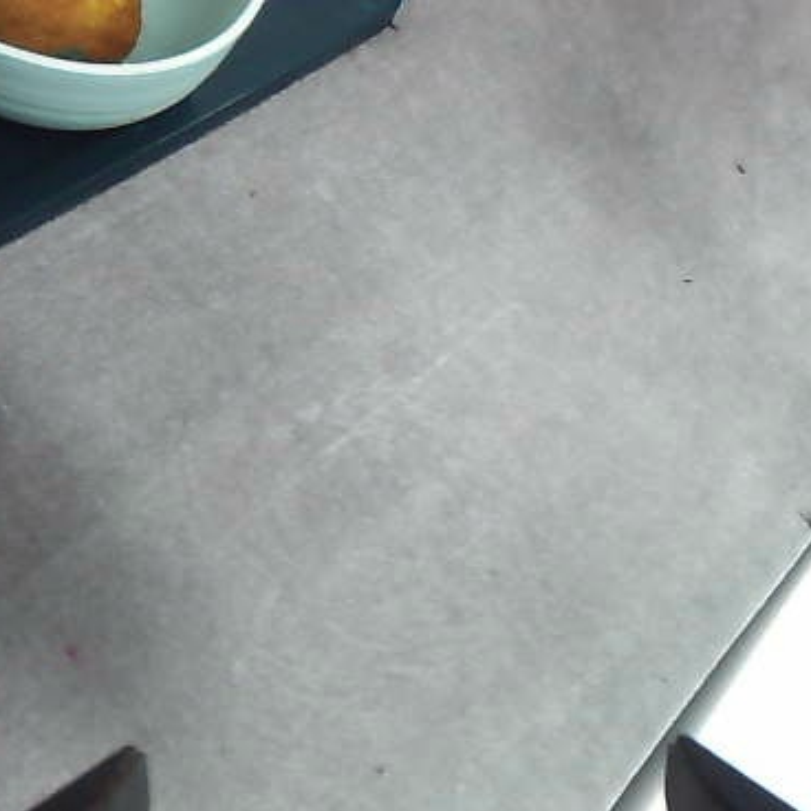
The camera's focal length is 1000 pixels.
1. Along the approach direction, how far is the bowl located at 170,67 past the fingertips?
0.18 meters more.
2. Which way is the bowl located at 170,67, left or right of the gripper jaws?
Easy: left.
